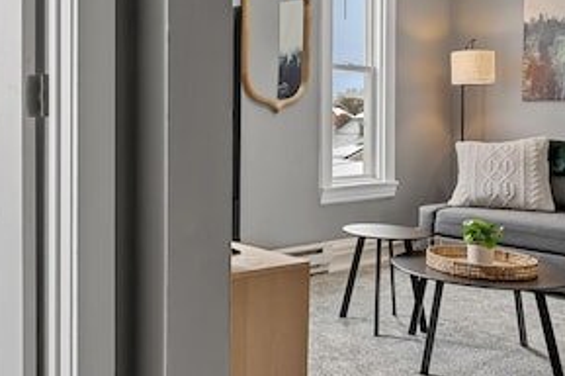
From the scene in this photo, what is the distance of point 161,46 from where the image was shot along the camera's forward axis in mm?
1383

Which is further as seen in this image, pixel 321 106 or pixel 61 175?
pixel 321 106

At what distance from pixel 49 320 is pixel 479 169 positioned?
4.16 m

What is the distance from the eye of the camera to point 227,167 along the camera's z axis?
1.53 m

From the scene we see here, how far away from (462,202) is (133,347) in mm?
3928

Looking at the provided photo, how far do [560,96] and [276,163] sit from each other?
2269 millimetres

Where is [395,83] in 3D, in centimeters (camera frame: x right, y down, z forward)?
(83, -80, 539)

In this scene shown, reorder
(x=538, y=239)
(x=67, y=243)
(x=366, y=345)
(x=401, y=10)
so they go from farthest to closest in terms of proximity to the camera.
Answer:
1. (x=401, y=10)
2. (x=538, y=239)
3. (x=366, y=345)
4. (x=67, y=243)

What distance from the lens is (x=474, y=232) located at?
3.06 m

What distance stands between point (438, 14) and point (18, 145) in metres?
4.94

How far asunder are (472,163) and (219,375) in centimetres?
394

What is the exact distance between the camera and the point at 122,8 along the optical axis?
4.71 ft

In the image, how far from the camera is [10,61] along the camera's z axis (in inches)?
53.7

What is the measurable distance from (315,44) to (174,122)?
3.37m

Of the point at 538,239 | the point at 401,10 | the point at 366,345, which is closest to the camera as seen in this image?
the point at 366,345

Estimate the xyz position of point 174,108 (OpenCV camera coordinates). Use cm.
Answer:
(-22, -16, 140)

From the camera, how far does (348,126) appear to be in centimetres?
516

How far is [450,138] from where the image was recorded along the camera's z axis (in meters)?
6.01

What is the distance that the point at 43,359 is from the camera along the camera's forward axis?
142 cm

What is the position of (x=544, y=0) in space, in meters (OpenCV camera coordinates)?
(1.88, -1.38, 5.39)

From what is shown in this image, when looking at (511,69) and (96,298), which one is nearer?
(96,298)

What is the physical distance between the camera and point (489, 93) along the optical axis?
5.79 metres

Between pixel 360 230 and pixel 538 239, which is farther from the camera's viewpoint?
pixel 538 239
